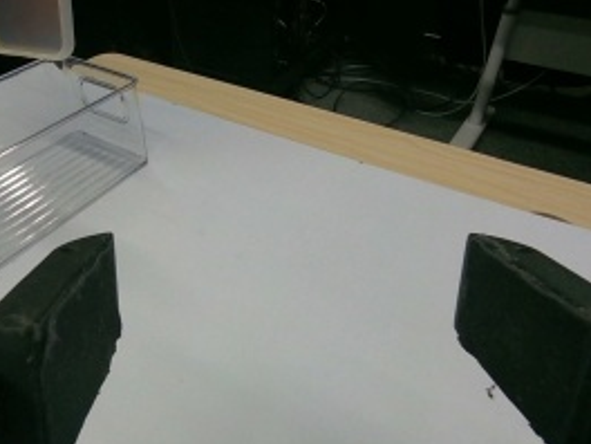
For point <43, 57> and point <222, 346>, whose distance to the camera is larger?
[a] point <43, 57>
[b] point <222, 346>

[a] point <43, 57>

How far back is point <545, 149> relative to point <200, 312>, as seen by the camera?
[a] 29.3 inches
[b] 53.7 inches

[b] 53.7 inches

Checking: how far is point <229, 337> from my camera right now?
[a] 4.0 inches
[b] 6.5 inches
[c] 10.7 inches
[d] 17.6 inches

[c] 10.7 inches

Tell me how far it is between point <43, 57> and point <200, 312>.
[a] 7.9 inches
[b] 31.2 inches
[c] 15.8 inches
[d] 4.0 inches

[a] 7.9 inches

depth of point <486, 164>
[a] 17.7 inches
[b] 2.4 inches
[c] 4.6 inches
[d] 9.1 inches

[a] 17.7 inches

If I'm looking through this camera, how far away is point <222, 299>?
[a] 11.5 inches
[b] 26.9 inches
[c] 7.5 inches
[d] 17.6 inches

[a] 11.5 inches

